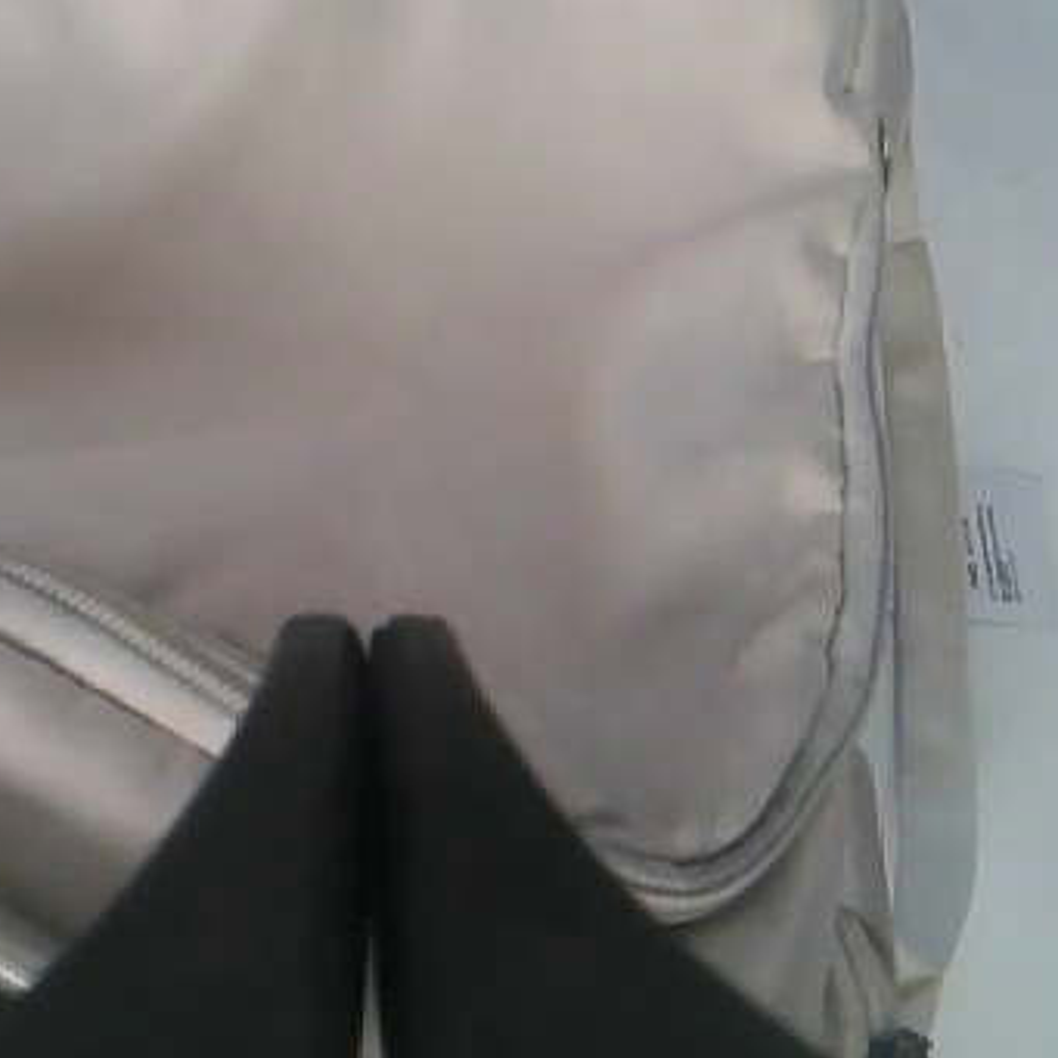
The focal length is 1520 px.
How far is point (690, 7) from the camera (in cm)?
34.3
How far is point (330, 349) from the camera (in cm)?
33.4
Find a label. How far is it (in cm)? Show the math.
Pixel: (1006, 532)
Endpoints: (1002, 470), (1015, 624)
Size in pixels = sqrt((1015 - 1002)^2 + (624 - 470)^2) = 155 px
Actual size: about 5.0 cm
Depth = focal length * actual size / size in pixels = 1520 * 5.0 / 155 = 49.0 cm
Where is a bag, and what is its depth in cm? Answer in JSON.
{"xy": [255, 134], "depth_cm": 34.2}
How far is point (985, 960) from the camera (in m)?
0.401
